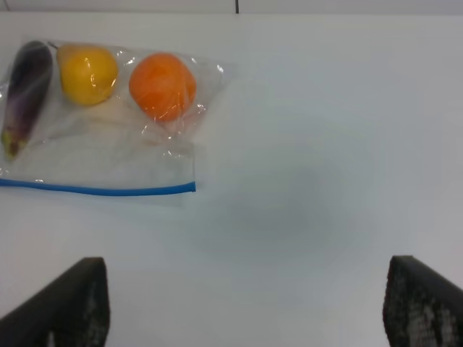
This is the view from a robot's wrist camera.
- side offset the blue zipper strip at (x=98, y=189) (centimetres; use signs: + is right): -14.3
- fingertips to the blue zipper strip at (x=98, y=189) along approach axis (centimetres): 32.3
